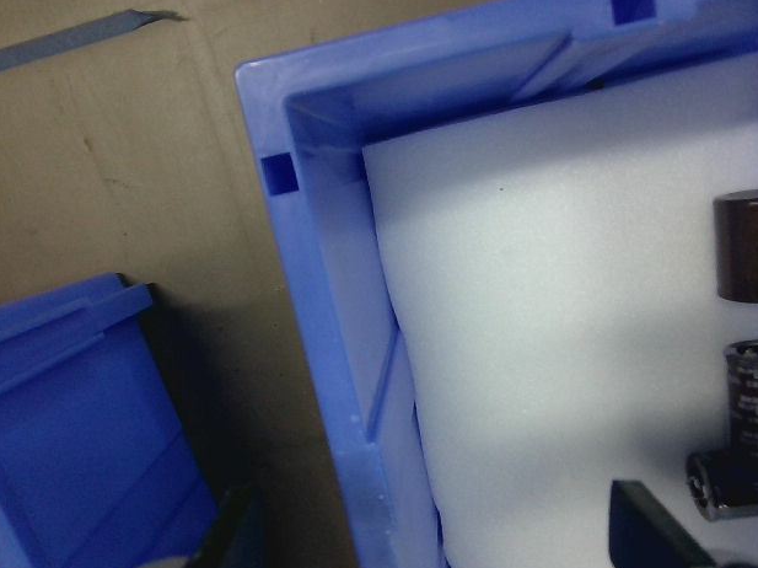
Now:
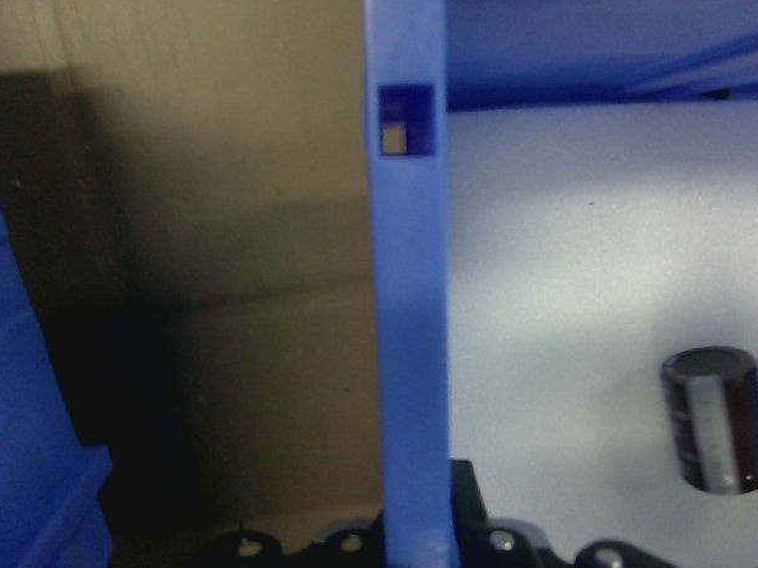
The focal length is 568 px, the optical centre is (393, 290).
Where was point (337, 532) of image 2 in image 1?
on the gripper
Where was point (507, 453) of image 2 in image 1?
out of view
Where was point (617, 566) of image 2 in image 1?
on the gripper
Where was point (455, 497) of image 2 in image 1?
on the gripper
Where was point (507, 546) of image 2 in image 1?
on the gripper
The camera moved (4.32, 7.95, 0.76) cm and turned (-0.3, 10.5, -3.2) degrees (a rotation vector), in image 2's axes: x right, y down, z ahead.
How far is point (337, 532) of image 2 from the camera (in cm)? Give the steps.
In image 1: it moves with the camera, so can't triangulate
Depth by eye ≈ 11.7 cm
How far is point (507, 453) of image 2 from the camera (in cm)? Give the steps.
In image 1: out of view, so can't triangulate
Depth by eye ≈ 22.6 cm
